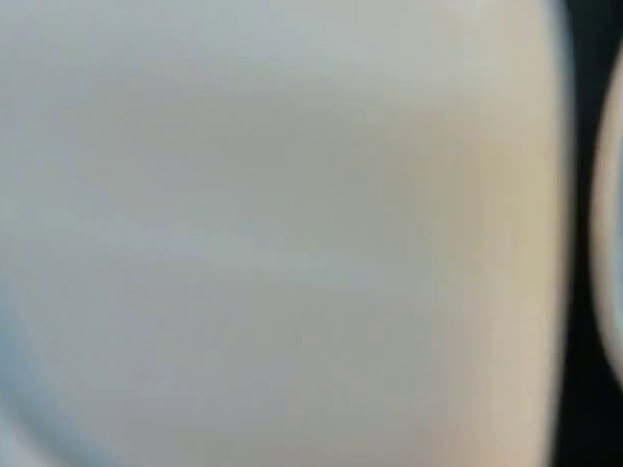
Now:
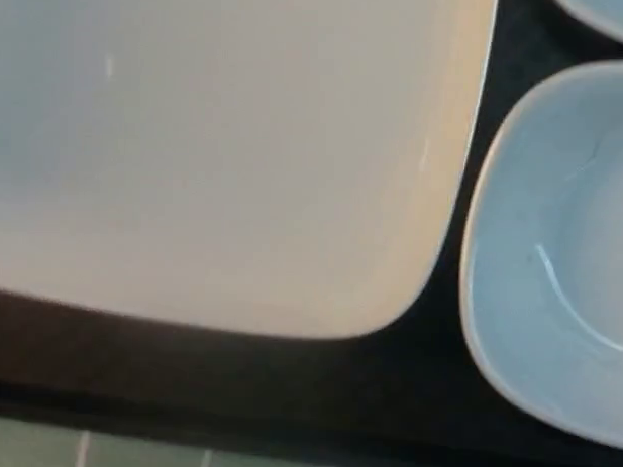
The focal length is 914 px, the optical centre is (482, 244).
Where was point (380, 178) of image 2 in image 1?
out of view
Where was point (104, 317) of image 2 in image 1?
out of view
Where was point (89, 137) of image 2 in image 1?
out of view
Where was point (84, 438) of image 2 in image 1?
out of view
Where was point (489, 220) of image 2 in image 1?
out of view
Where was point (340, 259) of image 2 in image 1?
out of view
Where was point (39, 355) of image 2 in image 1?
out of view
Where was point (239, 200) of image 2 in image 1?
out of view
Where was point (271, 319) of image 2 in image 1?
out of view
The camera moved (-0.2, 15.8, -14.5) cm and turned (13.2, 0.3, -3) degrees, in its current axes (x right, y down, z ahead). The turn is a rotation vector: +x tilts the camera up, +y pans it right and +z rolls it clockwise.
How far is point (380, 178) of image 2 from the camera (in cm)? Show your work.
Same point in image 1: out of view, so can't triangulate
Depth by eye: about 33.6 cm
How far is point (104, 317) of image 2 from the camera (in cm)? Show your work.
Same point in image 1: out of view, so can't triangulate
Depth by eye: about 35.1 cm
